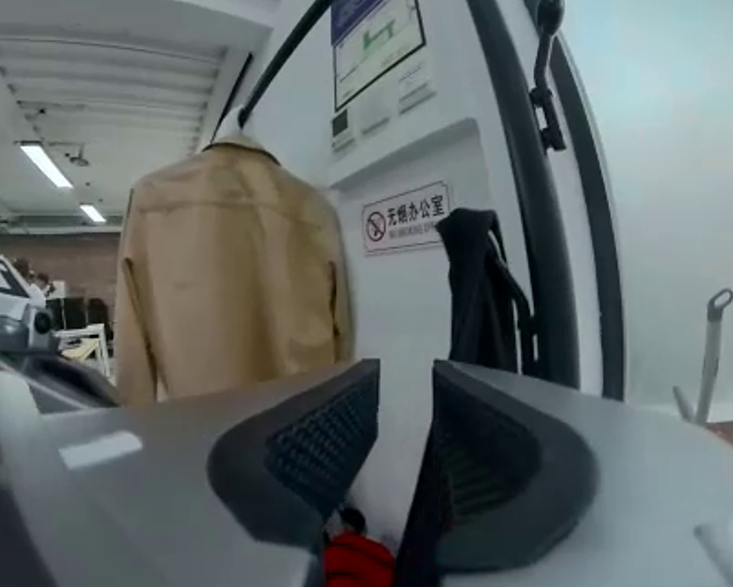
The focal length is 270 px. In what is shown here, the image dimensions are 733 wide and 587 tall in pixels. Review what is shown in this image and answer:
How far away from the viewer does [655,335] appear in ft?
1.43

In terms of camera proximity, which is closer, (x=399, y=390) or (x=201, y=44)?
(x=399, y=390)

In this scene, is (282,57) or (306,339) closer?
(282,57)

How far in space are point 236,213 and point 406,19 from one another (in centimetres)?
56.6

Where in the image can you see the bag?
(481, 284)

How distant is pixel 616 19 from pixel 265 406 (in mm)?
935

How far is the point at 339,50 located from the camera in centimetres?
55.7

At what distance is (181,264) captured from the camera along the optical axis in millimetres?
542

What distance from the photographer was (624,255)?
1.517 feet

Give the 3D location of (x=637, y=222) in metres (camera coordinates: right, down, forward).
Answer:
(0.588, -0.123, 0.423)

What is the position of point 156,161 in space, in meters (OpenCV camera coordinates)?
(-2.801, -1.525, 2.939)

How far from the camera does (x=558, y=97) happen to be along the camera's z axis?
398 mm

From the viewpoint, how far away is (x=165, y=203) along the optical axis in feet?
1.71

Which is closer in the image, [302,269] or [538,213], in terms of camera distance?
[538,213]

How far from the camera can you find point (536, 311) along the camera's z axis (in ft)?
0.48

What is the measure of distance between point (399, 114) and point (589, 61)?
0.53 meters

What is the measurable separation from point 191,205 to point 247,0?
1375mm

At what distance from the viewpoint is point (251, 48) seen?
1172 millimetres
